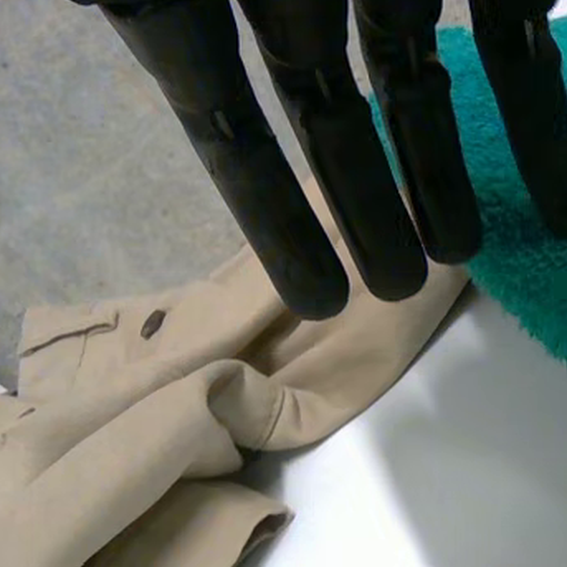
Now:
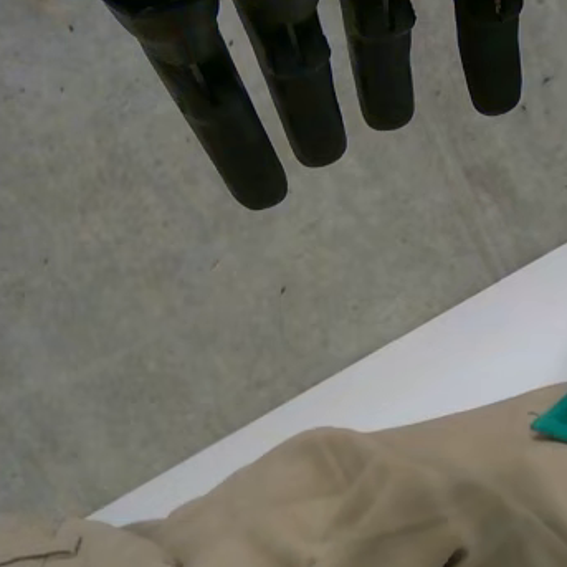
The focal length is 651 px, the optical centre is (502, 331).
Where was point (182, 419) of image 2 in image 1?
[201, 230]
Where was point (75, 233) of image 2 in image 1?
[26, 26]
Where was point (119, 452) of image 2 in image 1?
[146, 274]
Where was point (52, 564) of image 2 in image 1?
[94, 338]
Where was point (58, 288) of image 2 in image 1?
[28, 96]
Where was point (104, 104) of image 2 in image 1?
out of view
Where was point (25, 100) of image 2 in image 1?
out of view
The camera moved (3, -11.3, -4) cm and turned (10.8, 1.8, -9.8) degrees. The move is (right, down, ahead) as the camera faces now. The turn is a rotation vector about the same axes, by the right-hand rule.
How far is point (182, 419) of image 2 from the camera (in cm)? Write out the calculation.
Same point in image 1: (201, 230)
Lens distortion: small
With the camera's turn undone = (201, 230) rotated by (-10.8, -1.8, 9.8) degrees = (193, 301)
Shift in y = 301 - 419 = -118 px
Pixels from centre = 301 - 331 = -30 px
Depth = (focal length · move down - pixels from centre · move ahead) / shift = (651 · (-11.3) - (-30) · (-4)) / (-118) = (-7356.3 - 120) / (-118) = -7476.3 / (-118) = 63.4 cm
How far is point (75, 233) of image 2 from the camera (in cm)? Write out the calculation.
Same point in image 1: (26, 26)
Lens distortion: small
With the camera's turn undone = (26, 26) rotated by (-10.8, -1.8, 9.8) degrees = (78, 88)
Shift in y = 88 - 233 = -145 px
Pixels from centre = 88 - 331 = -243 px
Depth = (focal length · move down - pixels from centre · move ahead) / shift = (651 · (-11.3) - (-243) · (-4)) / (-145) = (-7356.3 - 972) / (-145) = -8328.3 / (-145) = 57.4 cm
